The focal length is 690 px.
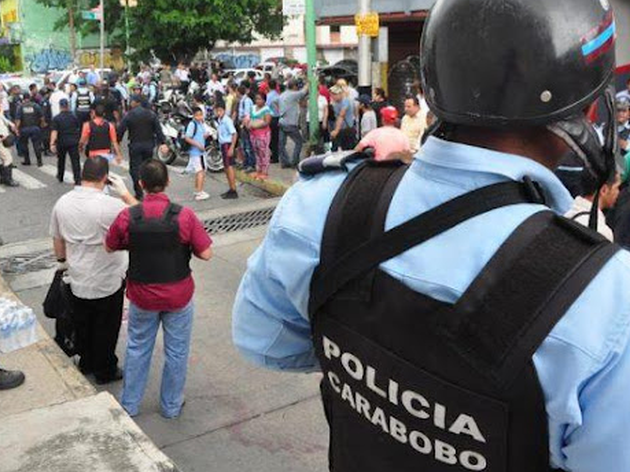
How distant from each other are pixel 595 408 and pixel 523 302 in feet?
0.62

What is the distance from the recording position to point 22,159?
50.0 ft

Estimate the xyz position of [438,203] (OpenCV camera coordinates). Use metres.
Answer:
(0.21, -0.06, 1.20)

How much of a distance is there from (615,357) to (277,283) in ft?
2.31

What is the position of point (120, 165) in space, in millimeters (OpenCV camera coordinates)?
(-3935, -1426, 13636)

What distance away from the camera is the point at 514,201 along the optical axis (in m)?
1.16

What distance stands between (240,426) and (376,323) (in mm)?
3403

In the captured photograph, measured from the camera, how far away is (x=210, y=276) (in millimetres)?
7315

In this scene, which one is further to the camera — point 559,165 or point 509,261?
point 559,165

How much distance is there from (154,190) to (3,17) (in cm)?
5938

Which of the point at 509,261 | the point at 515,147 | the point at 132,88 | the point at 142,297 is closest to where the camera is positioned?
the point at 509,261

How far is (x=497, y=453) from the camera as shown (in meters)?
1.14

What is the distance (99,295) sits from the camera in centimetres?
476

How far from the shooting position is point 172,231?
4233 mm

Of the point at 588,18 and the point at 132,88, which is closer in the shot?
the point at 588,18

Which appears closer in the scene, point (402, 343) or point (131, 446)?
point (402, 343)

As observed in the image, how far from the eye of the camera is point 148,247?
13.9ft

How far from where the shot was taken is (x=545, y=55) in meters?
1.21

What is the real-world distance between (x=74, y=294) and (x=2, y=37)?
2182 inches

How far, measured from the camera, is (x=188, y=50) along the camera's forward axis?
3314cm

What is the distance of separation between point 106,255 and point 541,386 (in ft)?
13.3

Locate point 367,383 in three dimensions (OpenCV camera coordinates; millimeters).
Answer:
(97, 277, 1300)

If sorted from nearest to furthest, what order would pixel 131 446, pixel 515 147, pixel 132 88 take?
pixel 515 147 < pixel 131 446 < pixel 132 88
